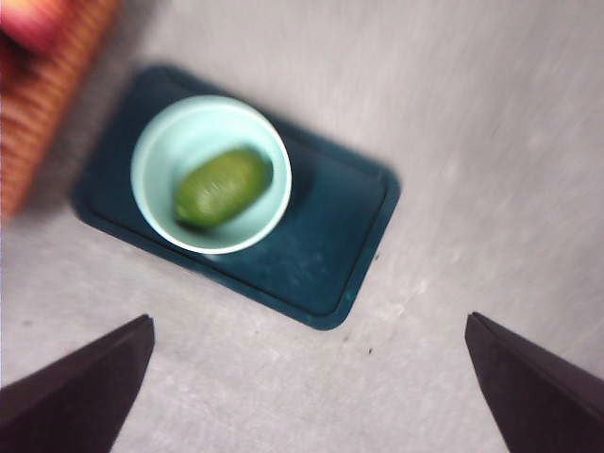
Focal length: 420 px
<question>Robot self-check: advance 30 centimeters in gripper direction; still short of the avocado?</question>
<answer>no</answer>
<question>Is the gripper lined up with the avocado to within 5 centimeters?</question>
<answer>no</answer>
